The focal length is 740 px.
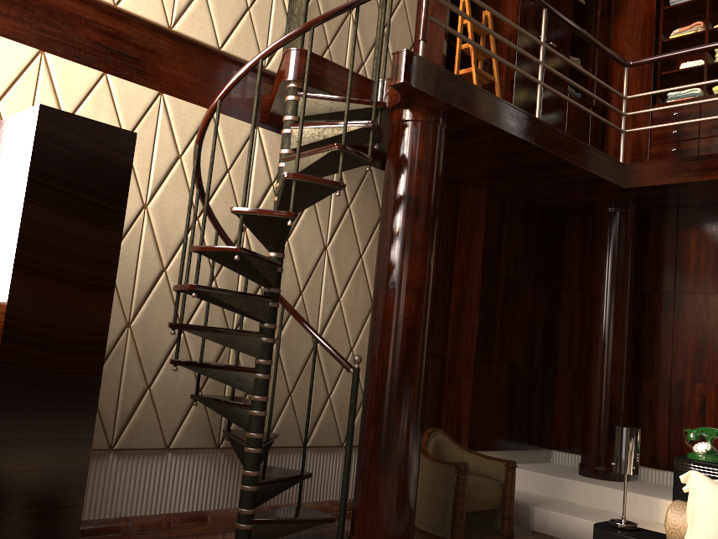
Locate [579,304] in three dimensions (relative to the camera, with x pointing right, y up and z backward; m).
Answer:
(1.70, -0.27, -5.75)

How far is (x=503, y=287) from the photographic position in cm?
533

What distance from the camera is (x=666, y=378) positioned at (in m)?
5.21

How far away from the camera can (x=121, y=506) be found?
11.7 feet

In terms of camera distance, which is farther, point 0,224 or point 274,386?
point 274,386

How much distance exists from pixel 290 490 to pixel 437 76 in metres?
2.44

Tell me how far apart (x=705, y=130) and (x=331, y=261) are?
2993 millimetres

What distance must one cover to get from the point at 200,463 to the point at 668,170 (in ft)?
11.0

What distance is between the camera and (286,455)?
4276 mm

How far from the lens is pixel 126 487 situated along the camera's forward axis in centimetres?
358

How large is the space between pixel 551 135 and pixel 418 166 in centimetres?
106

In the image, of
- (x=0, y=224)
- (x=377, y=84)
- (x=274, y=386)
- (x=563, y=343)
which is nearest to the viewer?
(x=0, y=224)

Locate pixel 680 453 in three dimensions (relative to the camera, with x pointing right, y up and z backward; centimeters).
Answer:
(217, -124, -507)

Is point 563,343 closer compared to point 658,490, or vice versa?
point 658,490

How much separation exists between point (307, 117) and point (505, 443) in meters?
2.91

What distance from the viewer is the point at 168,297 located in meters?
3.73

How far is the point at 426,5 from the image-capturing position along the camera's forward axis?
11.8 ft

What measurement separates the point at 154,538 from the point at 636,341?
3.59 metres

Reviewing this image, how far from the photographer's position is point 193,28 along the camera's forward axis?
3.84 m

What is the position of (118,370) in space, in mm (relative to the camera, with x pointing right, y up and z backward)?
(-1149, -480, -3546)

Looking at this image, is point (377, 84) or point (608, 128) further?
point (608, 128)

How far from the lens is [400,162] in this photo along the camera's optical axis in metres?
3.73

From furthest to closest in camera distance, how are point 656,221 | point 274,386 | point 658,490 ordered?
point 656,221, point 658,490, point 274,386
